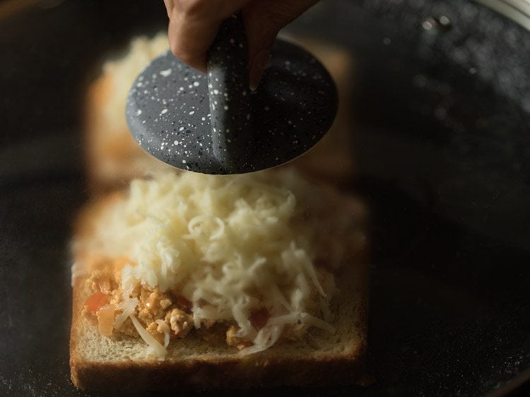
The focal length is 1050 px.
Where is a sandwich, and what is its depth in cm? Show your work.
Pixel: (218, 285)
Edge pixels: (74, 295), (364, 274)
Span in the image = √((364 - 74)² + (295 - 274)²) = 291 px
Actual span ≈ 11.1 cm
Depth = focal length · actual span / span in the image = 1050 · 11.1 / 291 = 40.1 cm
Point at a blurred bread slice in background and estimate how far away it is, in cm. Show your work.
Pixel: (112, 120)
Edge pixels: (104, 191), (134, 38)
Span in the image = √((134 - 104)² + (191 - 38)²) = 156 px
Actual span ≈ 6.7 cm
Depth = focal length · actual span / span in the image = 1050 · 6.7 / 156 = 45.1 cm
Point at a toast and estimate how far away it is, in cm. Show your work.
Pixel: (214, 352)
Edge pixels: (70, 342), (364, 335)
Span in the image = √((364 - 70)² + (342 - 335)²) = 294 px
Actual span ≈ 11.3 cm
Depth = focal length · actual span / span in the image = 1050 · 11.3 / 294 = 40.4 cm
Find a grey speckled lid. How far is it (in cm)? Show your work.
Pixel: (232, 108)
Edge pixels: (127, 118), (336, 99)
Span in the image = √((336 - 127)² + (118 - 99)²) = 210 px
Actual span ≈ 8.5 cm
Depth = focal length · actual span / span in the image = 1050 · 8.5 / 210 = 42.5 cm
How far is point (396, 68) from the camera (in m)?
0.49
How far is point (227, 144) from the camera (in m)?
0.40
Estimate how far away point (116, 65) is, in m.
0.48
